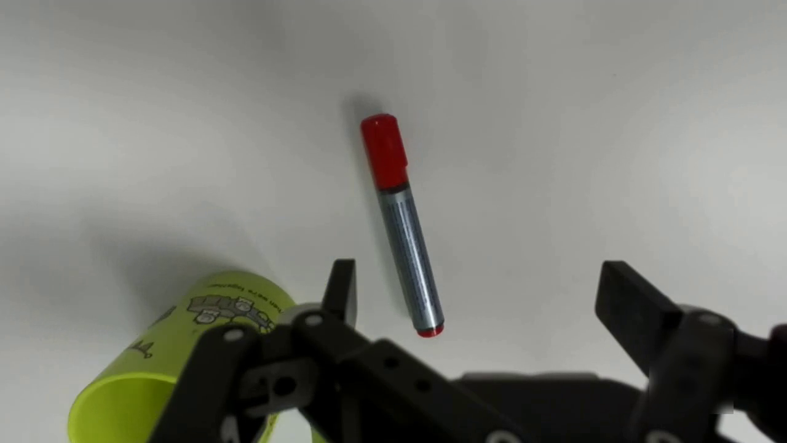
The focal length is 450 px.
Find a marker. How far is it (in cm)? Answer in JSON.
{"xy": [378, 127], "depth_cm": 22.2}
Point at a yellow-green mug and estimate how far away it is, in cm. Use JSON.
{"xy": [118, 405], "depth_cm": 22.7}
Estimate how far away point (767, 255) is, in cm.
24.7
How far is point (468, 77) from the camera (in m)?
0.23
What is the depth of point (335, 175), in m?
0.25
